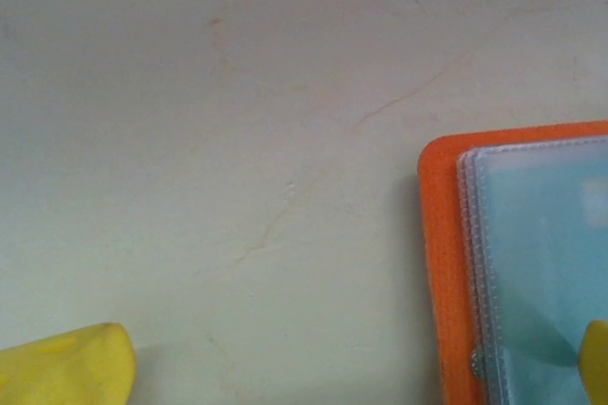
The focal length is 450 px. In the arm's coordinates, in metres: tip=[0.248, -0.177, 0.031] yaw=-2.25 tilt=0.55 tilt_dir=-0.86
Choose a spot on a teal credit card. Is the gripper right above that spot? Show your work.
Teal credit card: pixel (588, 224)
Spot straight below the gripper: (347, 327)
Error right in the picture ≈ 0.054 m
Error up in the picture ≈ 0.024 m
Picture right, in the arm's axes = (cos(yaw), sin(yaw)) = (cos(-2.25), sin(-2.25)) = (-0.628, -0.778)
Picture up, in the arm's axes = (-sin(yaw), cos(yaw)) = (0.778, -0.628)
Move = error right × picture right + error up × picture up = 0.054 × (-0.628, -0.778) + 0.024 × (0.778, -0.628) = (-0.015, -0.057) m
New position = tip + move = (0.248, -0.177) + (-0.015, -0.057) = (0.233, -0.234) m
Length of the move = √((-0.015)² + (-0.057)²) = 0.059 m
Lined up (within 0.02 m)? 0.059 ≥ 0.02, so no
